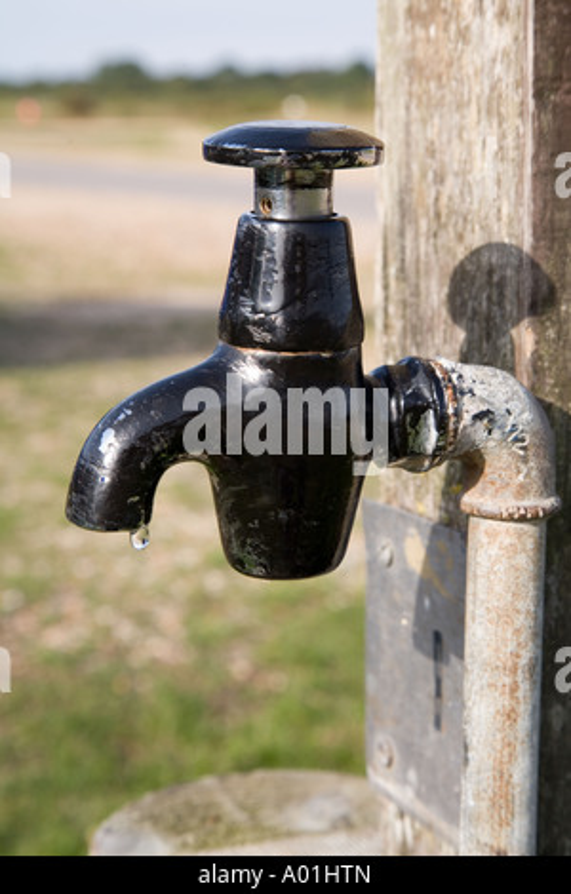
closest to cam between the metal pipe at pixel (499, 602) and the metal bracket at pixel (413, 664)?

The metal pipe

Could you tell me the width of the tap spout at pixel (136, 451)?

0.9 in

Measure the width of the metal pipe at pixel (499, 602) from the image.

0.8 in

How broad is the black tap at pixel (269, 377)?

3.4 in

